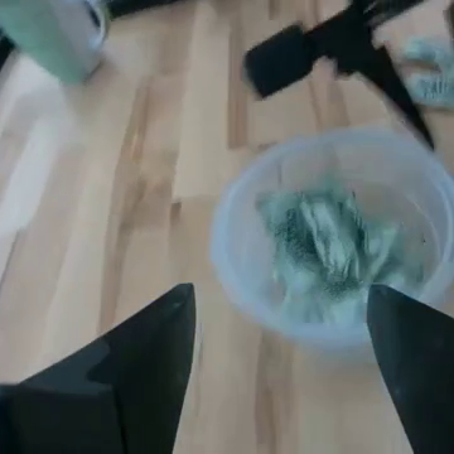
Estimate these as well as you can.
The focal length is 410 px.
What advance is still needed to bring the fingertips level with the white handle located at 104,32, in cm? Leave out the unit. 38.3
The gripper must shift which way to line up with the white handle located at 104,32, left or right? left
